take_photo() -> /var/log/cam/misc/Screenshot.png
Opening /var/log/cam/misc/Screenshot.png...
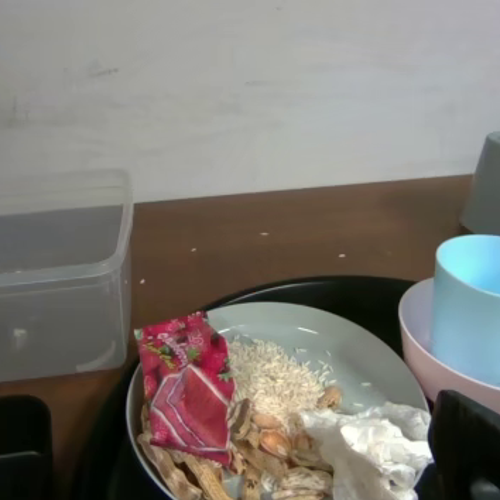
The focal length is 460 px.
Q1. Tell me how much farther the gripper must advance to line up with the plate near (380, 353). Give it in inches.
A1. Around 7.7 in to go.

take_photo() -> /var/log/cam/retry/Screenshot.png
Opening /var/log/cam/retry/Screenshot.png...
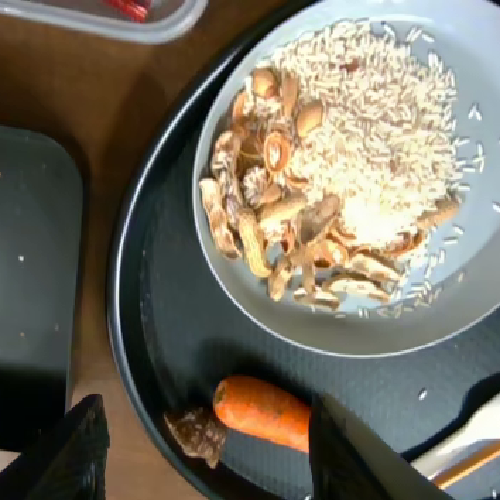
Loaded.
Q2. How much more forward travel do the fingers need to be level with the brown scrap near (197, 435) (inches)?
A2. 5.3 in ahead.

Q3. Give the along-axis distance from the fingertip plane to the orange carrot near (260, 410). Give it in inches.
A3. Roughly 5.3 in.

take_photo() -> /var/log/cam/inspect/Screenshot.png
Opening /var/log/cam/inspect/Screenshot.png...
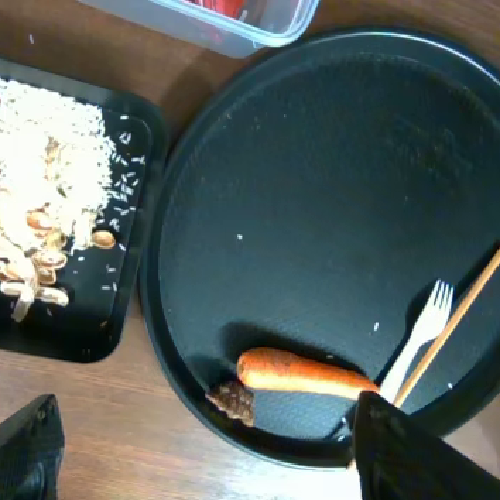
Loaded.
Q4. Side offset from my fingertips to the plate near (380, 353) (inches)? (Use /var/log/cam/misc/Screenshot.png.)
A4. Close to 4.8 in to the right.

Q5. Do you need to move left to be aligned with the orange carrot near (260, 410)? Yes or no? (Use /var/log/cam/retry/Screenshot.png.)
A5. No.

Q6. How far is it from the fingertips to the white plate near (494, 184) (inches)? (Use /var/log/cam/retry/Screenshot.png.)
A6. The white plate near (494, 184) is 8.7 in away.

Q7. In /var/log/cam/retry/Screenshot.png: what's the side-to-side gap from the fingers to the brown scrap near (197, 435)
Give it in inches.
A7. Approximately 0.3 in to the left.

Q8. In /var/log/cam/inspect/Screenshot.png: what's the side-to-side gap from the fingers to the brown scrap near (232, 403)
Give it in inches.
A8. Estimate: 0.7 in to the right.

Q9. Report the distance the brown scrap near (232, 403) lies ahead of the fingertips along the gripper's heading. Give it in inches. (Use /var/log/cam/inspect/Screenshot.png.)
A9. 8.2 in in the pointing direction.

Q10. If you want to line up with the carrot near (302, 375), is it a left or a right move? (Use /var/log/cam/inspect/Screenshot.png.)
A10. My answer: right.

